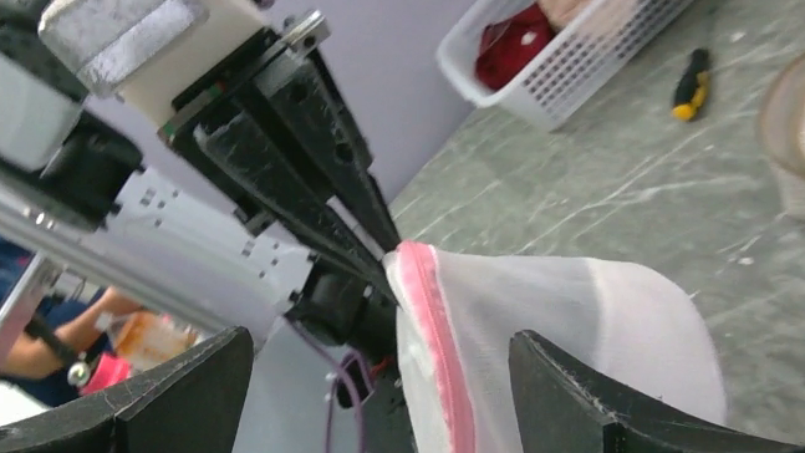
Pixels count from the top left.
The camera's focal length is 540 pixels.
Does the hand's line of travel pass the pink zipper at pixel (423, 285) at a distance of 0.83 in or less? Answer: no
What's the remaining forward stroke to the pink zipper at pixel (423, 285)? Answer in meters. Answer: roughly 0.050 m
